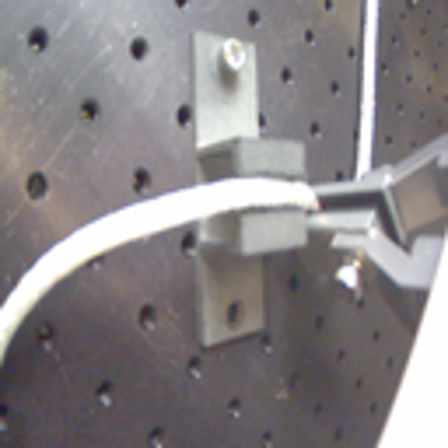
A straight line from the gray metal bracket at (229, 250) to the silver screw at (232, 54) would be 58 mm long.
